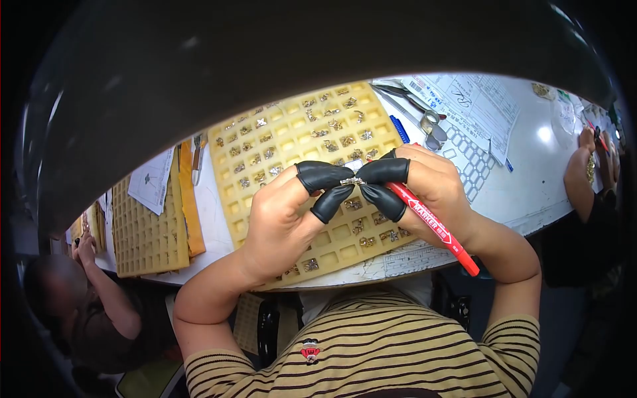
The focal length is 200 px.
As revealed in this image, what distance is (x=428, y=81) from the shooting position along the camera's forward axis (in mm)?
240

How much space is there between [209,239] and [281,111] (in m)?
0.220

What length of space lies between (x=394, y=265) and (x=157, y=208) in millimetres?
359

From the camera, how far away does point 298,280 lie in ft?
0.800

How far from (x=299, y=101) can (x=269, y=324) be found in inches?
19.31

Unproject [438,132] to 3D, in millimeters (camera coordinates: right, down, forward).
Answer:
(152, -88, 223)

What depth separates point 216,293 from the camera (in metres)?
0.193

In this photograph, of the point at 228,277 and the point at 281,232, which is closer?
the point at 281,232

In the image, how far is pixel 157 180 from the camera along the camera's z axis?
25.1cm

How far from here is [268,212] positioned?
0.474 feet

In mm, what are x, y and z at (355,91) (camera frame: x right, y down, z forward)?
(49, -158, 265)

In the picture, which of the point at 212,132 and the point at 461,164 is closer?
the point at 461,164

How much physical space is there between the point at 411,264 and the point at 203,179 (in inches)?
13.08

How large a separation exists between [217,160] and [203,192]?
2.31 inches

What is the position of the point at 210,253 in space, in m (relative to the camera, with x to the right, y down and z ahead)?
(-0.170, 0.081, 0.270)

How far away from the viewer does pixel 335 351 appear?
0.176 metres

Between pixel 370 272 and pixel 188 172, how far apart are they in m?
0.313

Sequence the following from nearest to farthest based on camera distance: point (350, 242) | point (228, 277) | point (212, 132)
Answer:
point (228, 277) < point (350, 242) < point (212, 132)

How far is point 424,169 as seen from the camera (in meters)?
0.132

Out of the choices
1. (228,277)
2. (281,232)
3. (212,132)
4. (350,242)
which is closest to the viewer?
(281,232)

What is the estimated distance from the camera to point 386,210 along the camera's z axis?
0.514 feet

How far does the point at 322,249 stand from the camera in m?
0.242
